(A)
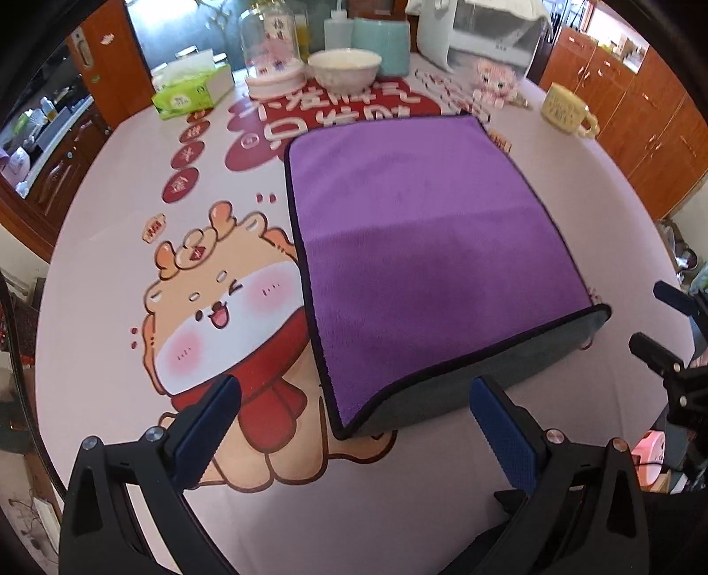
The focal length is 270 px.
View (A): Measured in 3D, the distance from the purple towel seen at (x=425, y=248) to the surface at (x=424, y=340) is 8 cm.
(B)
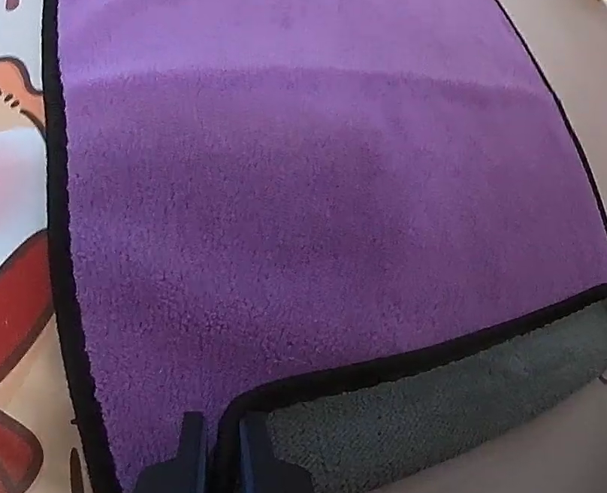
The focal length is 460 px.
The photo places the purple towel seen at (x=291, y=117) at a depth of 18 cm.
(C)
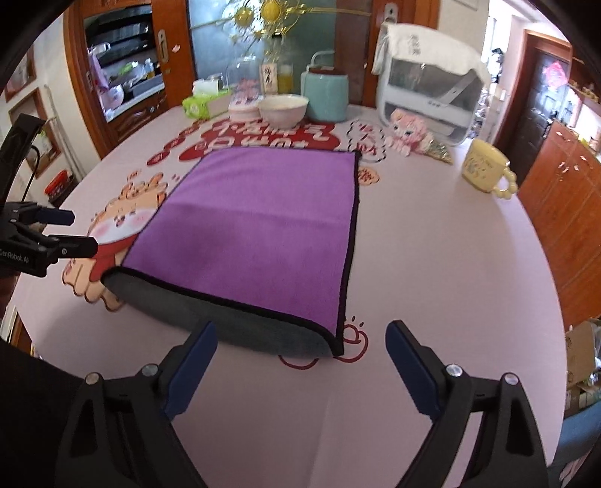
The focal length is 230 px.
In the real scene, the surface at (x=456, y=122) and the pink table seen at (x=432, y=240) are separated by 39 cm, point to point.
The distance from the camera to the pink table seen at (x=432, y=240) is 27 cm.
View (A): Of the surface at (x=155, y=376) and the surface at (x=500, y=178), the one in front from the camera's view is the surface at (x=155, y=376).
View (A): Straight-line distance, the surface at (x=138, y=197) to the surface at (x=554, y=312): 51 cm.
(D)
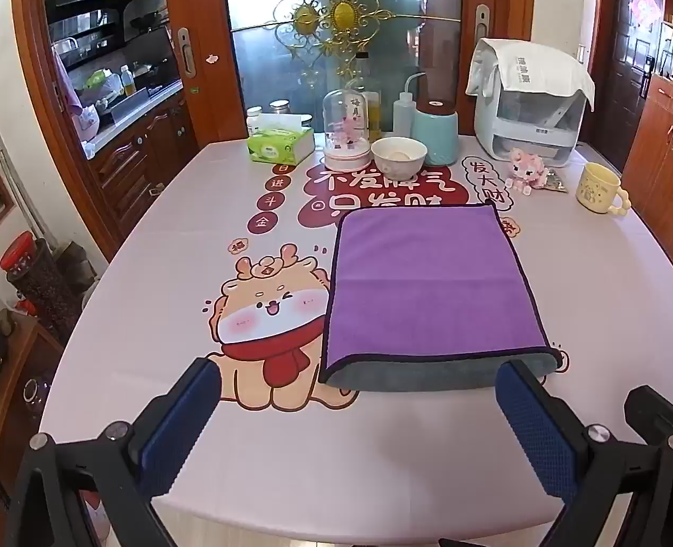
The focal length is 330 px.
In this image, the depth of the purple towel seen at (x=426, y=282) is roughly 45 cm.
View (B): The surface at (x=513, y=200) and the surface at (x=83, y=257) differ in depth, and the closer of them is the surface at (x=83, y=257).
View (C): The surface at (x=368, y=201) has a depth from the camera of 31 cm.
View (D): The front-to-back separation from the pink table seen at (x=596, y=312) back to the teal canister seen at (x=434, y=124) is 22 cm.
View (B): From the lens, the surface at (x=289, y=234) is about 16 cm away.
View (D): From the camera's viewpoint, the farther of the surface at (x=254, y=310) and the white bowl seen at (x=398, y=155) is the white bowl seen at (x=398, y=155).
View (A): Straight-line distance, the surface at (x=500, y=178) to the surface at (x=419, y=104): 18 cm.
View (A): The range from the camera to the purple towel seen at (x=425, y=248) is 23 cm.
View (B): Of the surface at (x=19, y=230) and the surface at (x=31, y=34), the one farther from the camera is the surface at (x=31, y=34).
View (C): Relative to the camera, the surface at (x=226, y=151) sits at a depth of 39 cm.
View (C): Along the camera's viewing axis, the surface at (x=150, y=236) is 27 cm out.
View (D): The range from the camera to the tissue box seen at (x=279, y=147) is 69 cm.
